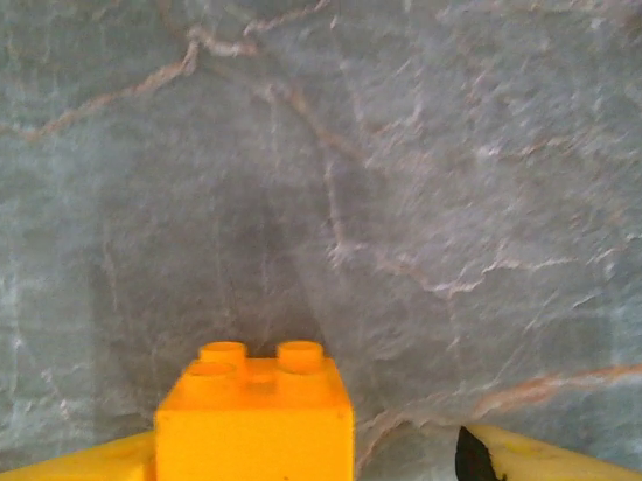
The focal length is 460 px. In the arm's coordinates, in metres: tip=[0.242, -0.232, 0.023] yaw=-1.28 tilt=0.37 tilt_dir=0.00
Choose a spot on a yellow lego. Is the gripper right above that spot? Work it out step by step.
Yellow lego: at (255, 431)
Spot straight below the gripper: (316, 451)
Offset right in the image ≈ -0.011 m
Offset up in the image ≈ 0.013 m
Image right, in the arm's axes = (cos(yaw), sin(yaw)) = (cos(-1.28), sin(-1.28)) = (0.287, -0.958)
Image up, in the arm's axes = (-sin(yaw), cos(yaw)) = (0.958, 0.287)
Move = offset right × image right + offset up × image up = -0.011 × (0.287, -0.958) + 0.013 × (0.958, 0.287) = (0.009, 0.014) m
New position = tip + move = (0.242, -0.232) + (0.009, 0.014) = (0.251, -0.218) m
Distance to move = √(0.009² + 0.014²) = 0.017 m
Lined up (within 0.02 m)? 0.017 < 0.02, so yes
